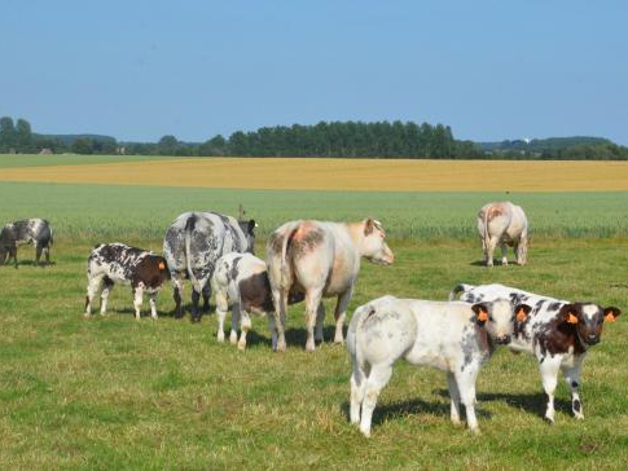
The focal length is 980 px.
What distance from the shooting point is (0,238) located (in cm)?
2937

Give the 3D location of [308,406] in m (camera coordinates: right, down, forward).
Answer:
(-0.06, 1.96, 11.24)

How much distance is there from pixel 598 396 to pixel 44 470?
6.58 metres

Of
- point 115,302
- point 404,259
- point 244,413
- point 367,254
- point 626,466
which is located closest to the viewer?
point 626,466

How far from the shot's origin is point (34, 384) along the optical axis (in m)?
12.7

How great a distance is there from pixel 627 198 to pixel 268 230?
30243 mm

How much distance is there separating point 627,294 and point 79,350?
473 inches

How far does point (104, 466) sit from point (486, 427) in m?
4.02

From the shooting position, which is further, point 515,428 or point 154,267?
point 154,267

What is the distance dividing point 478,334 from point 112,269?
10276mm

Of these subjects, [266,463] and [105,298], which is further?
[105,298]

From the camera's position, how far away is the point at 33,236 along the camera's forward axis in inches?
1143

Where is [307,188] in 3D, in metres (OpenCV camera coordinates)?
(-0.48, -3.55, 73.71)

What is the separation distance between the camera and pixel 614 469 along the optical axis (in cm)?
901

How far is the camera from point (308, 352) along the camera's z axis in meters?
15.0

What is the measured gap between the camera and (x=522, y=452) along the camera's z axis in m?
9.60

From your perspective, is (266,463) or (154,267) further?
(154,267)

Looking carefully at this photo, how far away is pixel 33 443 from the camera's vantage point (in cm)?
993

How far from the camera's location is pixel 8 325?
17678 millimetres

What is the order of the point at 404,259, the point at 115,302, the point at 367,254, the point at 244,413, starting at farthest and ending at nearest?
the point at 404,259 → the point at 115,302 → the point at 367,254 → the point at 244,413

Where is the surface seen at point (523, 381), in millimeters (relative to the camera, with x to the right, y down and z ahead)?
(2738, 1902, 12774)

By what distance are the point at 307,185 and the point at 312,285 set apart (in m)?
61.6

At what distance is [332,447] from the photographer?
9.79 meters
